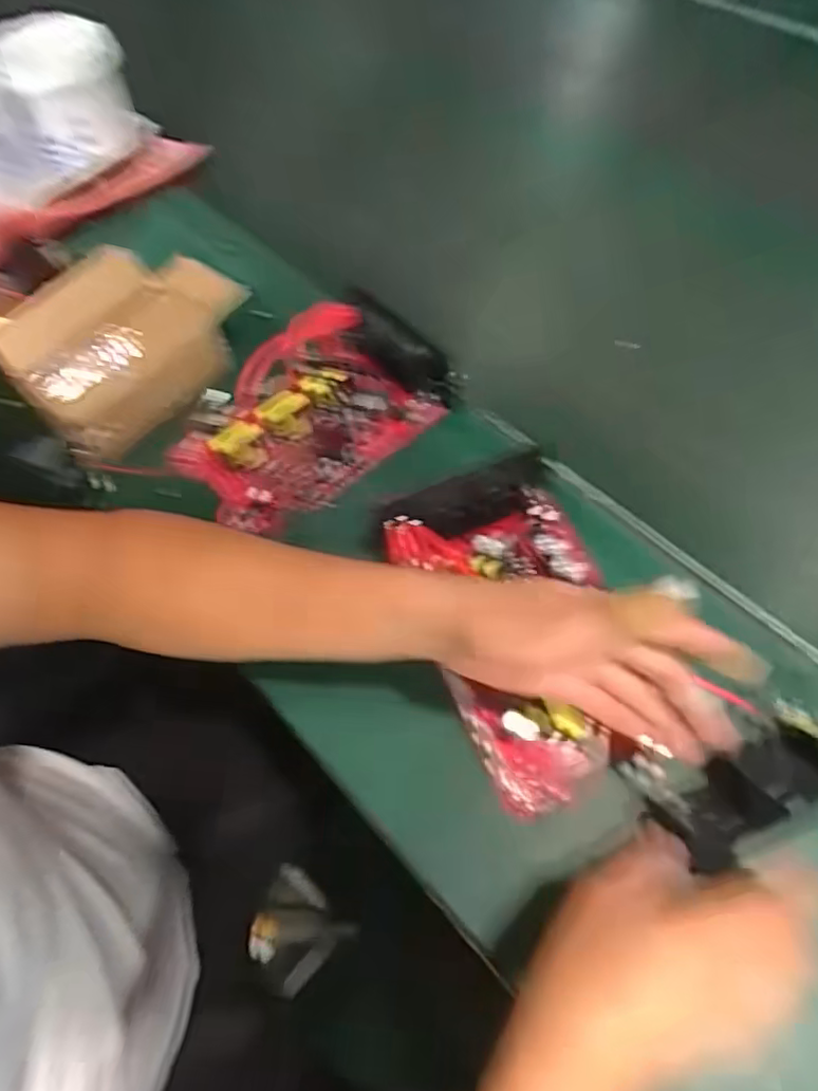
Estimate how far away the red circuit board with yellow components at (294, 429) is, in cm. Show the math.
Edges: (215, 519), (428, 341)
Physical size ~ 23.1 cm
Apparent size = sqrt((428 - 215)**2 + (519 - 341)**2) = 278 px
Focal length ~ 640 px
Distance from the camera = focal length * physical size / apparent size = 640 * 23.1 / 278 = 53.2 cm
